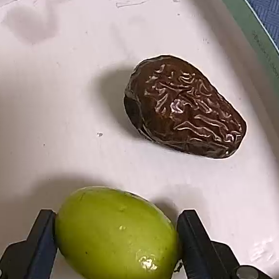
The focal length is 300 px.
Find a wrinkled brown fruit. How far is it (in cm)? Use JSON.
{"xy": [184, 112], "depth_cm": 11.6}
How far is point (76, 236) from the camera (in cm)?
9.9
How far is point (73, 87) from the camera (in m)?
0.156
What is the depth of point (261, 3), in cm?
16.2
